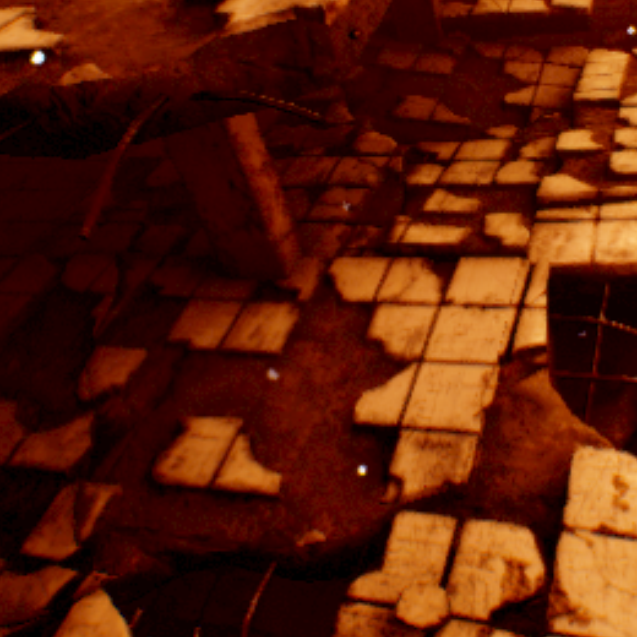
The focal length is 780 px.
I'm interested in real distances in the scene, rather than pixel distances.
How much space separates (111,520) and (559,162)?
4754 millimetres

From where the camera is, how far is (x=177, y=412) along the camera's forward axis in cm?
627

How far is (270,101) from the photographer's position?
9.87 ft

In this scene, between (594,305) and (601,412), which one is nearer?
(601,412)

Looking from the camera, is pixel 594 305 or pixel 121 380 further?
pixel 594 305

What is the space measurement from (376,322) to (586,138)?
3.08 metres

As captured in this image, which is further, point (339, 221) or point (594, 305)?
point (594, 305)

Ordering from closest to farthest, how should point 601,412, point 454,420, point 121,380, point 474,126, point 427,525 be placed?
1. point 427,525
2. point 454,420
3. point 121,380
4. point 601,412
5. point 474,126

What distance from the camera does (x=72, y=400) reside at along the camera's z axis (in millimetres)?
6759

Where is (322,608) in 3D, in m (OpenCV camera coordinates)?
(0.13, 2.56, 8.14)

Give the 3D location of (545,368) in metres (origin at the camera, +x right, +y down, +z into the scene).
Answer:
(1.59, 0.34, 5.49)

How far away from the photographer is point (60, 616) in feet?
17.9

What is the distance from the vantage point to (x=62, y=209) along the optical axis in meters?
8.87

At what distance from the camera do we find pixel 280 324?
6530mm

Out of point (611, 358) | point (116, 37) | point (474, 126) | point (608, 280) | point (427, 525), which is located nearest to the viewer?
point (116, 37)

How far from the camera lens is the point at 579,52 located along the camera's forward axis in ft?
31.5

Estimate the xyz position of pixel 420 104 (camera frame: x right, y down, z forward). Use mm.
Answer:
(1209, -2579, 9146)

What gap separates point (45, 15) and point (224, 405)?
10.3 feet

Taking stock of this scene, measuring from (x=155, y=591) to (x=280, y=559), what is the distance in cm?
404

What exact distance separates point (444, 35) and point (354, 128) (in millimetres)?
2841

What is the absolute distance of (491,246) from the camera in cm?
636

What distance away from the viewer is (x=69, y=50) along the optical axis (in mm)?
3444

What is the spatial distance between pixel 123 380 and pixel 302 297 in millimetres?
1452
